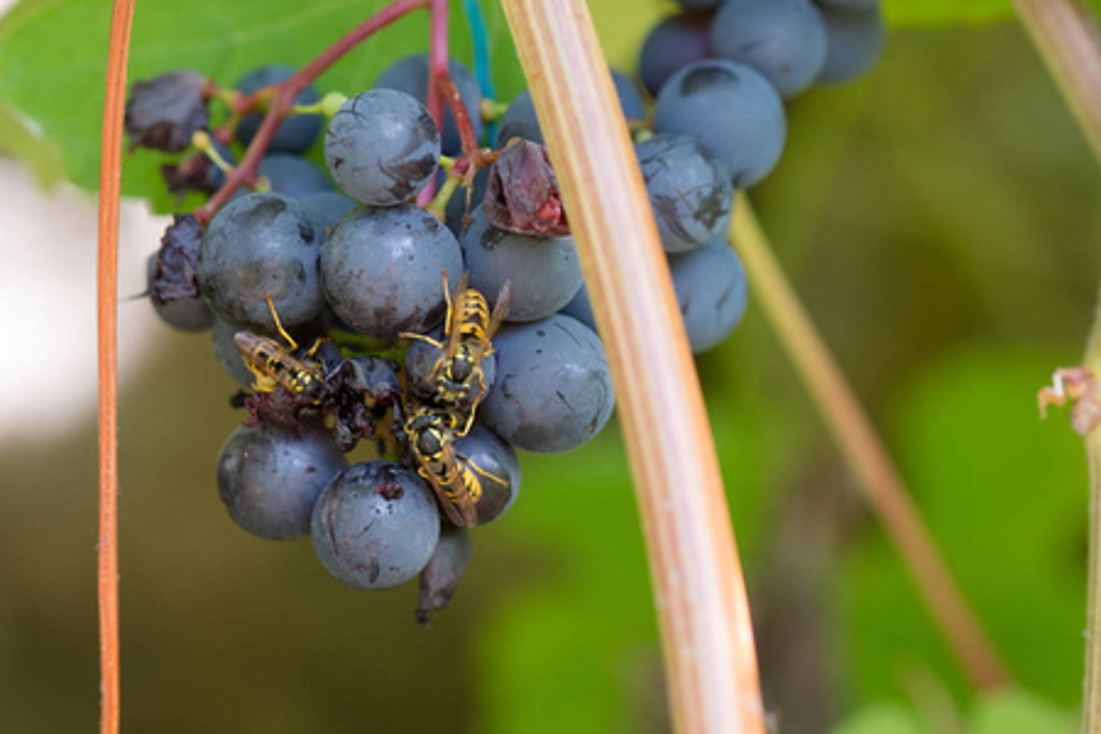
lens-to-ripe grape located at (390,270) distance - 17.2 cm
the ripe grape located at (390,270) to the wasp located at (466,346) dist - 1.0 cm
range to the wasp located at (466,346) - 17.4 cm
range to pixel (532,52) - 16.4 cm
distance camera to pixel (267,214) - 17.9 cm
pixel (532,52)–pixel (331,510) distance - 4.6 cm
